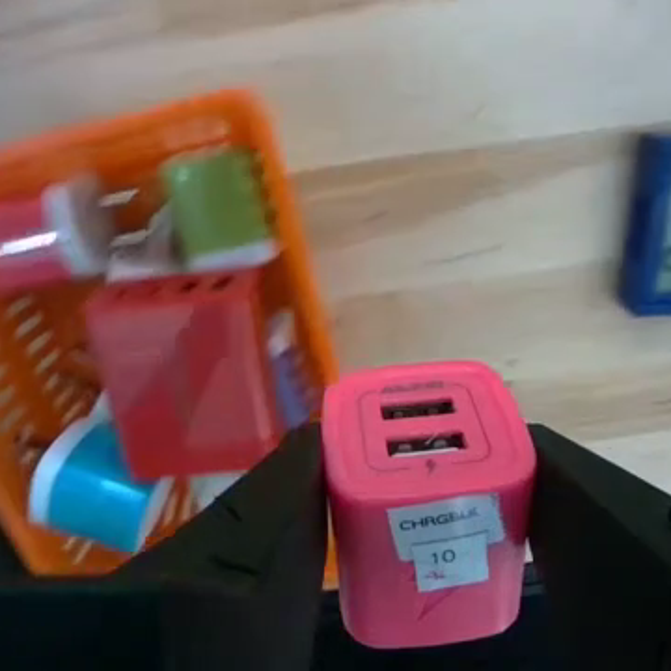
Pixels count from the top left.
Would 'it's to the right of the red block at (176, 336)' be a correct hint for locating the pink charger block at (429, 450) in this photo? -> yes
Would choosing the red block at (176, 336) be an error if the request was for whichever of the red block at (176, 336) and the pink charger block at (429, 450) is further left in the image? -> no
